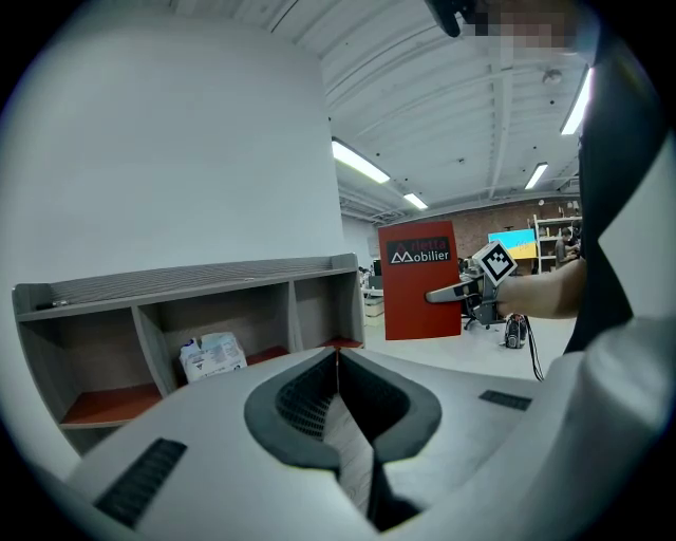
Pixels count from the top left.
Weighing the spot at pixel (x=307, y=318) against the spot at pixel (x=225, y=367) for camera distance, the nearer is the spot at pixel (x=225, y=367).
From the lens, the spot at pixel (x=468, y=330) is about 215.6 cm away.
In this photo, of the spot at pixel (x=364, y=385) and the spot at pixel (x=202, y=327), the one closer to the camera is the spot at pixel (x=364, y=385).
